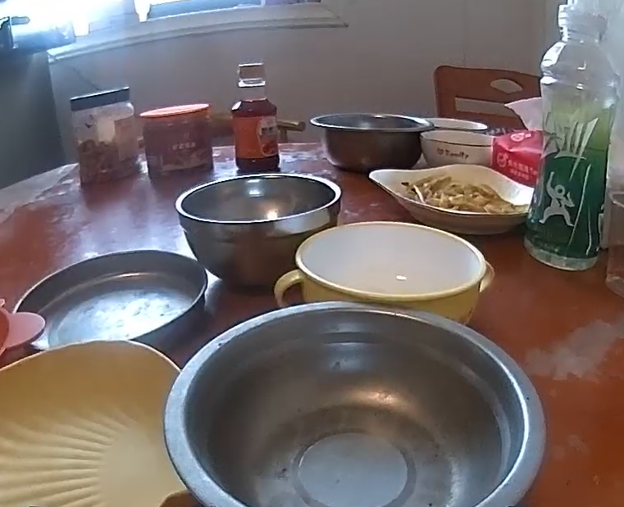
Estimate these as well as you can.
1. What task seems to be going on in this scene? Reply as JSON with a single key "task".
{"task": "arranging or clearing dishes and food containers on a dining table"}
2. What's the distance to point (617, 147) from the camera position? Report lengths in inches.
Around 18 inches.
3. Out of point (143, 38) and point (23, 198), which is closer in?
Point (23, 198).
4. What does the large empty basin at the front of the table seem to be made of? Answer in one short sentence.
It seems to be made of metal, probably stainless steel.
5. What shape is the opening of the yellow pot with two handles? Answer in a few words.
Round
6. What distance is the green-labelled bottle near (574, 149) from the camera at? Report lengths in inches.
Around 14 inches.
